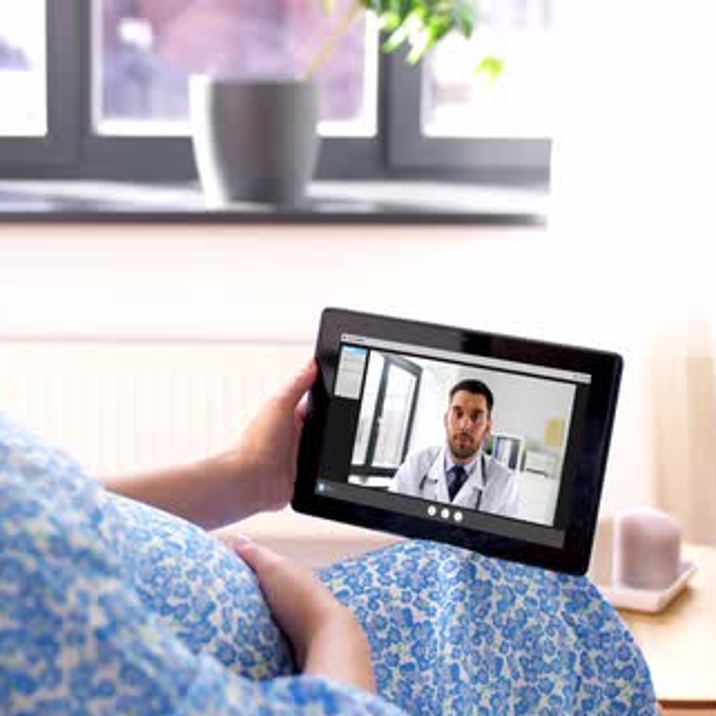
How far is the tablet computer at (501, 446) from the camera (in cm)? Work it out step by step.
Endpoints: (304, 419), (607, 469)
Real size ≈ 24.7 cm
Size in pixels = sqrt((607 - 304)^2 + (469 - 419)^2) = 307 px
Focal length ≈ 1740 px
Depth = focal length * real size / size in pixels = 1740 * 24.7 / 307 = 140.0 cm
